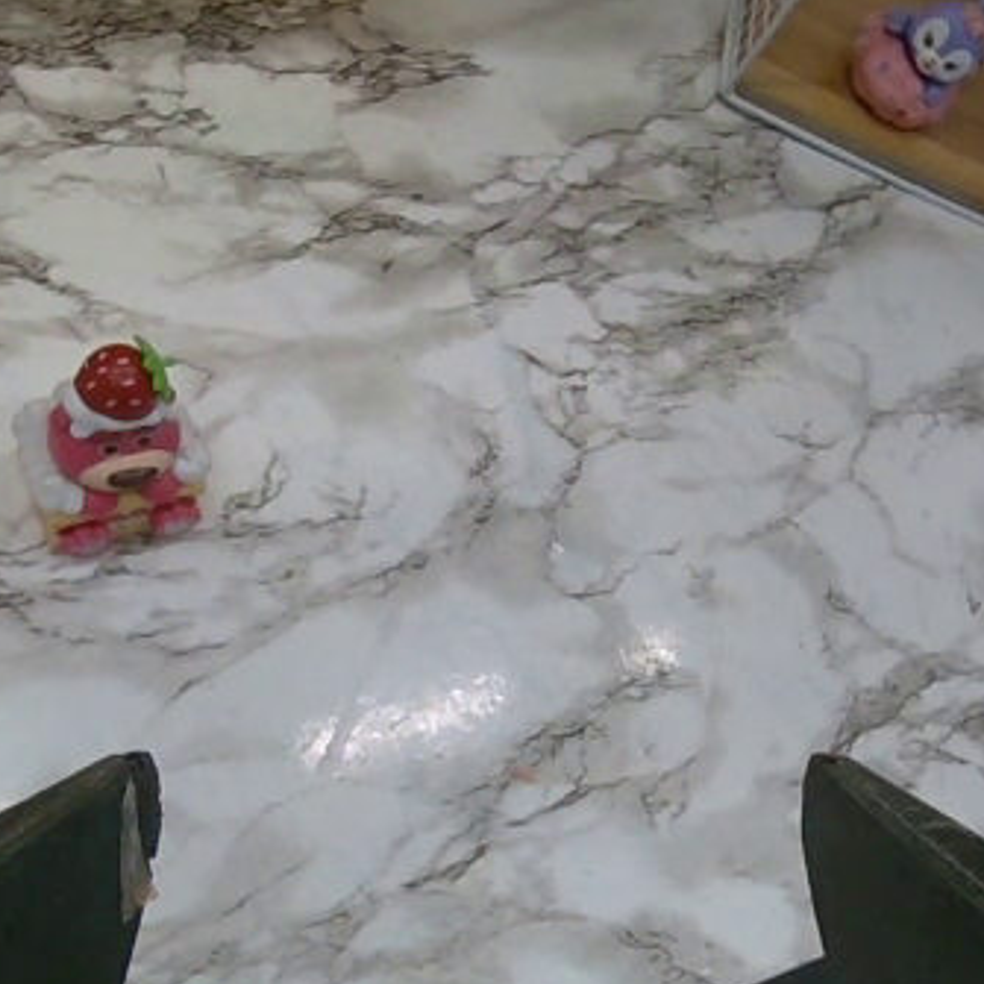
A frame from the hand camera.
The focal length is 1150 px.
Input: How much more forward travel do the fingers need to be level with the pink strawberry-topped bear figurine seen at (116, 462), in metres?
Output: 0.165 metres
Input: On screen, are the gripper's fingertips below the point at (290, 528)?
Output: yes
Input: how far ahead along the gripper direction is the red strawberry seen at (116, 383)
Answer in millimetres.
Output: 166 millimetres
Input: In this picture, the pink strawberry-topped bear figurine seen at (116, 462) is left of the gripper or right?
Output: left
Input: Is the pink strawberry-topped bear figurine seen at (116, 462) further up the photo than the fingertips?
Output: yes
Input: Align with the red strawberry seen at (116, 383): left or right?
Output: left
